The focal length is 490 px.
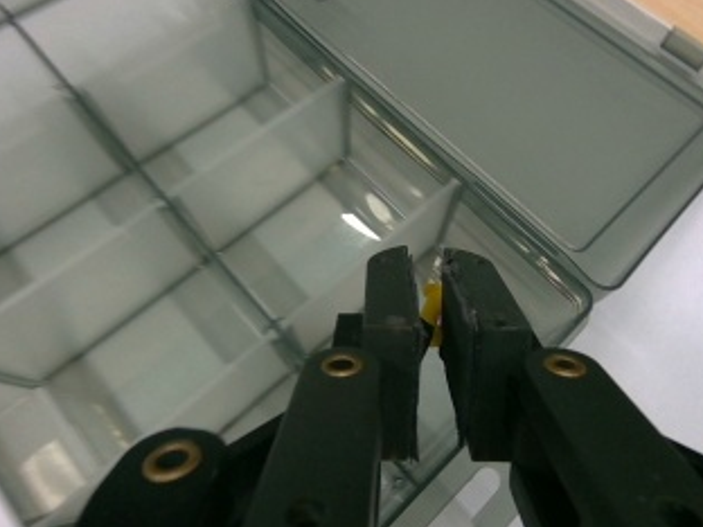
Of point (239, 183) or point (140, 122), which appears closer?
point (239, 183)

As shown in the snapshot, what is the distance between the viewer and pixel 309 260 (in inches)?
6.62

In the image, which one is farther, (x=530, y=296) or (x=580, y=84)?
(x=580, y=84)

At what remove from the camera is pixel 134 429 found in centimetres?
14.8

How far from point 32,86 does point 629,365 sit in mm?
230

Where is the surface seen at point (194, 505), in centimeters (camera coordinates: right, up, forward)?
(-1.5, -2.3, 4.7)

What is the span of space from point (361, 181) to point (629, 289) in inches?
4.01

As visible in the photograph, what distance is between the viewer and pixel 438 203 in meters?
0.132

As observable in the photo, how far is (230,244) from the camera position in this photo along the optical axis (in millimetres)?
170

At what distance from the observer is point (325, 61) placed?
0.157 meters

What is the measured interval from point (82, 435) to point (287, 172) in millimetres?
100

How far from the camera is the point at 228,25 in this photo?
0.165m

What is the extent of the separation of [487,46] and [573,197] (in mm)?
78

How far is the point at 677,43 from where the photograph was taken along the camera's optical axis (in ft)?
0.633

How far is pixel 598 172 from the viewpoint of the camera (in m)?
0.175

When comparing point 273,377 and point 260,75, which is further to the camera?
point 260,75

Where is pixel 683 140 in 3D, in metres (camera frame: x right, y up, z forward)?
(0.128, 0.047, 0.178)

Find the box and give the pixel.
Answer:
[134,217]
